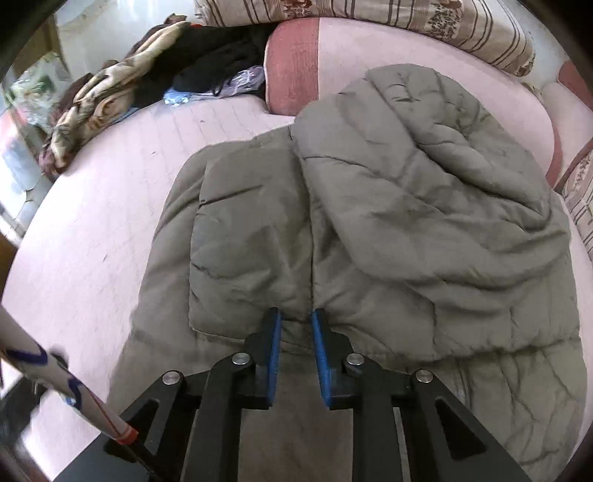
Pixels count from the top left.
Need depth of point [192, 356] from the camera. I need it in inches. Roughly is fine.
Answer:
5 inches
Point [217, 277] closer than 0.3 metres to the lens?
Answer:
yes
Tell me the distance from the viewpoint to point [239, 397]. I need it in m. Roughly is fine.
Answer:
0.06 metres
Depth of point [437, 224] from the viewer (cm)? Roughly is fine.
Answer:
10 centimetres
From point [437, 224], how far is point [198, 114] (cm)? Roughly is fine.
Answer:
47 centimetres
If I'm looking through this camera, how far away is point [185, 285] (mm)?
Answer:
140 millimetres
